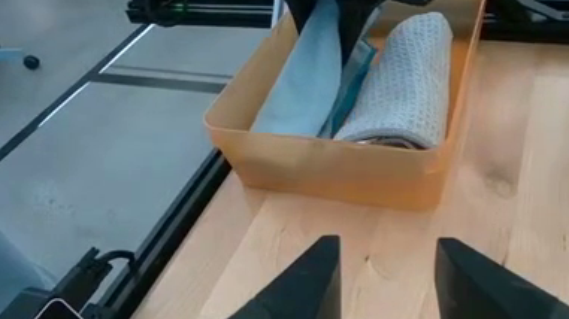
By my estimate, the basket @ column 359, row 164 is 33.1 centimetres from the camera.
The depth of the spot at column 123, row 46 is 249.6 centimetres.
Straight-line distance, the spot at column 233, row 58 to the basket @ column 359, row 164: 193.0 centimetres.
